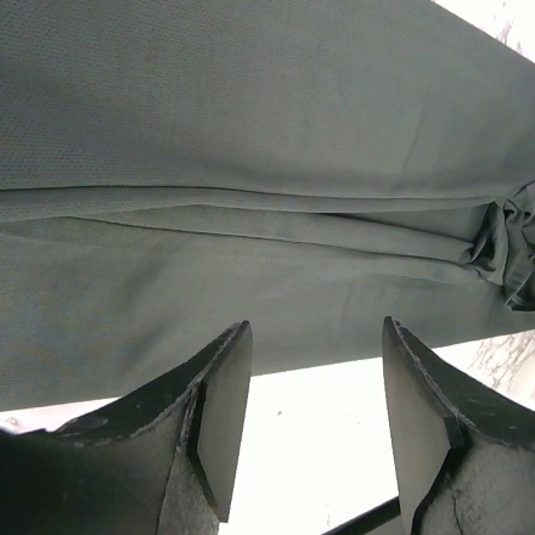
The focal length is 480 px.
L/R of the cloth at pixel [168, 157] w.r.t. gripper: left
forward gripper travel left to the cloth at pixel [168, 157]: 83 millimeters
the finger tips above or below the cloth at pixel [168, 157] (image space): below
